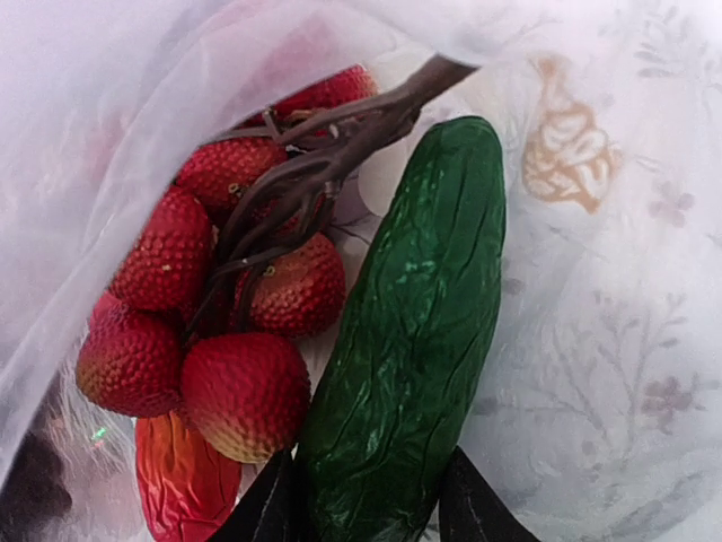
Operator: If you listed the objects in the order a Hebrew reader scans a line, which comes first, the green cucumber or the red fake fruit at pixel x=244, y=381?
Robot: The green cucumber
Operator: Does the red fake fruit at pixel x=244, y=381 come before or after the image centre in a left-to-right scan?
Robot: Before
